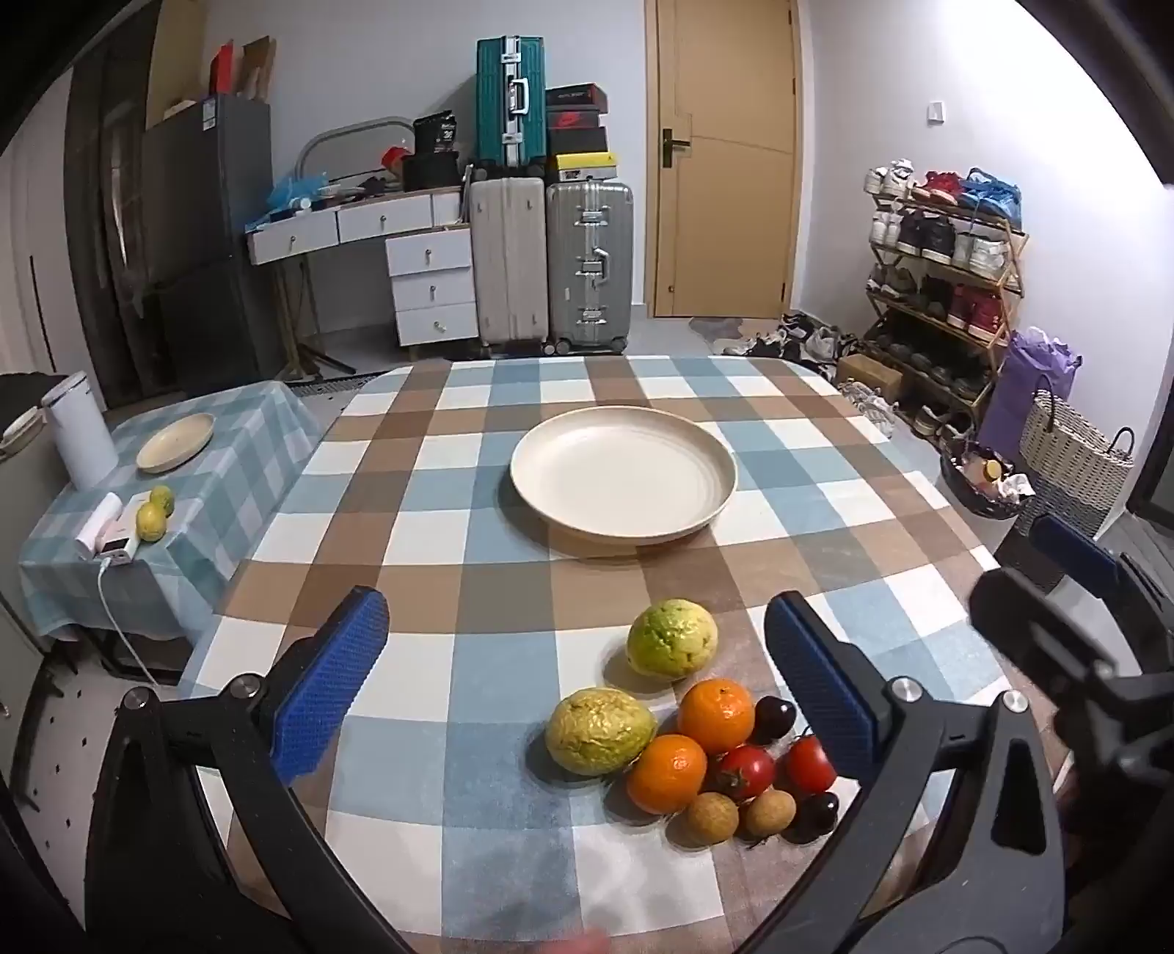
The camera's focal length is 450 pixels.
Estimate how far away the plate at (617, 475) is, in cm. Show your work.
Actual span ~ 19.7 cm
Edges: (511, 463), (735, 485)
Span in pixels = sqrt((735 - 511)**2 + (485 - 463)**2) = 225 px
Distance from the camera = focal length * actual span / span in pixels = 450 * 19.7 / 225 = 39.4 cm
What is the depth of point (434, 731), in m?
0.214
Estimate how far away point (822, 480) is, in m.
0.410
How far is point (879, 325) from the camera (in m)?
1.632
